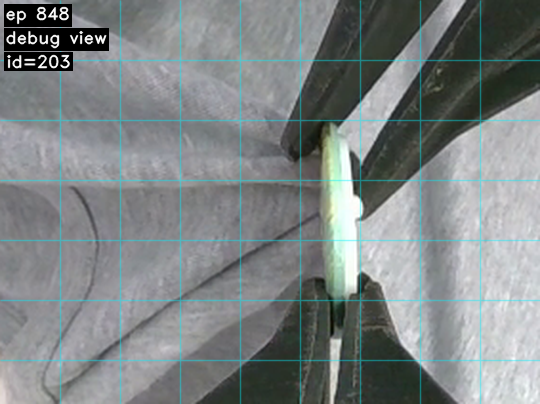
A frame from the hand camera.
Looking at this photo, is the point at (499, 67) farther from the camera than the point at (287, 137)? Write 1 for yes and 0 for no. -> 0
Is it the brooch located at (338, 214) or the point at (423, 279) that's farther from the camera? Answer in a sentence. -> Of the brooch located at (338, 214) and the point at (423, 279), the camera is farther from the point at (423, 279).
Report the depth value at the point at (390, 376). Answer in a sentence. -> Looking through the camera, the point at (390, 376) is about 9.3 cm away.
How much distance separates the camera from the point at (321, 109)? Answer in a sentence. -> The estimated depth of the point at (321, 109) from the camera is 14.9 cm.
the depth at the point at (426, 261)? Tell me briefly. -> The point at (426, 261) is at a depth of 31.1 cm.
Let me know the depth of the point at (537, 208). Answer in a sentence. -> The distance between the lens and the point at (537, 208) is 33.9 cm.
